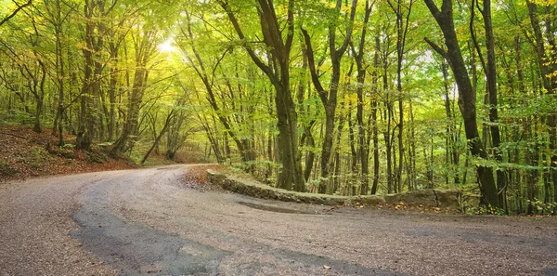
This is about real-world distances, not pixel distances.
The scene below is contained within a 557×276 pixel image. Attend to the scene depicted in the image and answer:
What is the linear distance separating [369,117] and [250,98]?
6752 millimetres

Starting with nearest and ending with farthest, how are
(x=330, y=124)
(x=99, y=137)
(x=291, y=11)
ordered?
(x=291, y=11)
(x=330, y=124)
(x=99, y=137)

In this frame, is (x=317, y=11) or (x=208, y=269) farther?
(x=317, y=11)

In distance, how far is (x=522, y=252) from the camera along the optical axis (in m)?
3.30

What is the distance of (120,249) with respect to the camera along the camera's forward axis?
3539 mm

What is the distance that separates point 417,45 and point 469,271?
1226 centimetres

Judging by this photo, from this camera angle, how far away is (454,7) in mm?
11492

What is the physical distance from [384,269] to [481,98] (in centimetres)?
1840

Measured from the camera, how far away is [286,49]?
31.2 ft

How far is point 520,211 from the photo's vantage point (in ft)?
44.0

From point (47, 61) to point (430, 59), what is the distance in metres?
20.4

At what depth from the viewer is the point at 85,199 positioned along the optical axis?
6.43m

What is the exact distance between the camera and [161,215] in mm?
5320

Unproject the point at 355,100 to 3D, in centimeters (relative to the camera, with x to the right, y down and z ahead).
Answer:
(335, -163, 1192)

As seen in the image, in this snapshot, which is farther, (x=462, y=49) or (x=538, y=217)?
(x=462, y=49)

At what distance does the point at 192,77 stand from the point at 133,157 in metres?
11.6

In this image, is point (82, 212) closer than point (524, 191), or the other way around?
point (82, 212)

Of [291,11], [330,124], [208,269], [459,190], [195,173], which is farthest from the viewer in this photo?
[195,173]

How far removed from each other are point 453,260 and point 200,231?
136 inches

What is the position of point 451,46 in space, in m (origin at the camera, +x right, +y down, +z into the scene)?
(4.21, -2.21, 6.62)

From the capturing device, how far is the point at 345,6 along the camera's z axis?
1148 centimetres

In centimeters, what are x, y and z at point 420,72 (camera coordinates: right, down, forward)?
(835, -386, 1595)

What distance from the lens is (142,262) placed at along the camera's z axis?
3.19 meters
